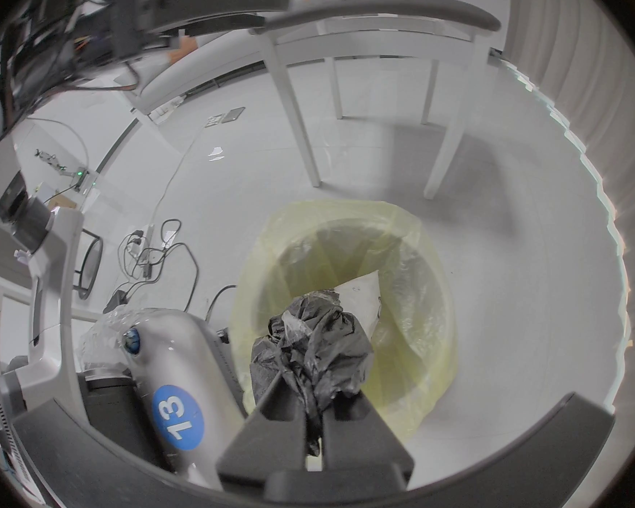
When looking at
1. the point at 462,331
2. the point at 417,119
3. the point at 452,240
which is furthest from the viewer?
the point at 417,119

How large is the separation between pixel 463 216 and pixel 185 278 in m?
0.871

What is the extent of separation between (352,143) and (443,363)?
66.5 centimetres

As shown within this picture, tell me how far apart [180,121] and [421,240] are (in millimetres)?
1927

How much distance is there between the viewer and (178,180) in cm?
77.2

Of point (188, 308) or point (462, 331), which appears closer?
point (462, 331)

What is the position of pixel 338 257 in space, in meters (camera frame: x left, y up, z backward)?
(-0.027, -0.004, -0.249)

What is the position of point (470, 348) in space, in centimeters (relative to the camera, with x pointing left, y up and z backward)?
(-34.4, -21.2, -32.5)

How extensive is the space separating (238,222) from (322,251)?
438 mm

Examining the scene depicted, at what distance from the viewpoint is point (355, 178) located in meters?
0.538

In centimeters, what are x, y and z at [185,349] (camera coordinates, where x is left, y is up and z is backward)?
(19.0, -13.8, -21.8)

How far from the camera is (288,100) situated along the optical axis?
305mm

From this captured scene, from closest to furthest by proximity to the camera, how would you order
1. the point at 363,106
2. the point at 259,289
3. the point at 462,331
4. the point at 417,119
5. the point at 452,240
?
the point at 259,289
the point at 462,331
the point at 452,240
the point at 417,119
the point at 363,106

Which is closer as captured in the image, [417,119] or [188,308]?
[188,308]

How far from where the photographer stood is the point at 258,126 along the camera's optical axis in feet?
2.516

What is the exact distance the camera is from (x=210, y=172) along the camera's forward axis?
71.7cm

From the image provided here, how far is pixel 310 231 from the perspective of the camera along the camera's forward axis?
0.221 meters

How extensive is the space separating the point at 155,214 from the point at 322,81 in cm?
114.2

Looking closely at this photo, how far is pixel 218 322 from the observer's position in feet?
1.553

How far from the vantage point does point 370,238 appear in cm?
22.3

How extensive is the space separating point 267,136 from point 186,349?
818 mm

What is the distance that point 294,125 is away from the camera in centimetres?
36.6

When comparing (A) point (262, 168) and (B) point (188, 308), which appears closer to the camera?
(B) point (188, 308)
